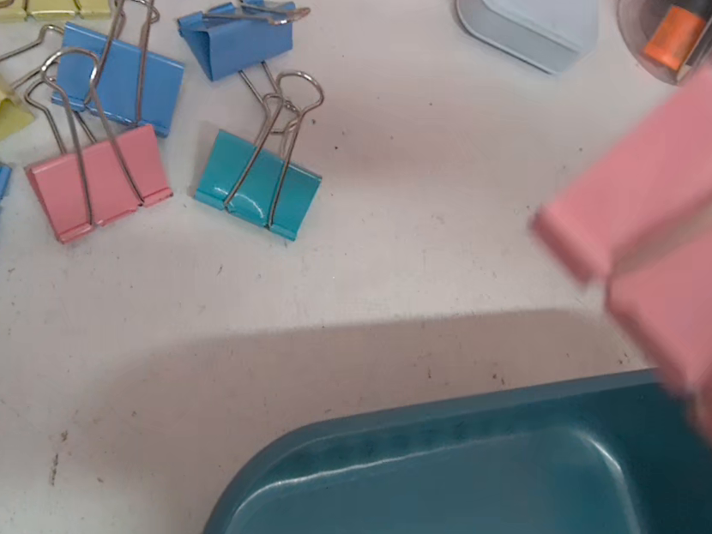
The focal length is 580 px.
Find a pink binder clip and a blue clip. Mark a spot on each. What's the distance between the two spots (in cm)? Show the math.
Pink binder clip: pixel (99, 183), depth ≈ 23.9 cm
Blue clip: pixel (236, 36), depth ≈ 27.9 cm
Gap in the image plane ≈ 8.8 cm
Depth gap = 27.9 − 23.9 = 4.0 cm
Total distance = √(gap in the image plane² + depth gap²) = √(8.8² + 4.0²) = 9.7 cm
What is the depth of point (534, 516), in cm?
26.9
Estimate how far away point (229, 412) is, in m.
0.240
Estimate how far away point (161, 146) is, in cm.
26.9
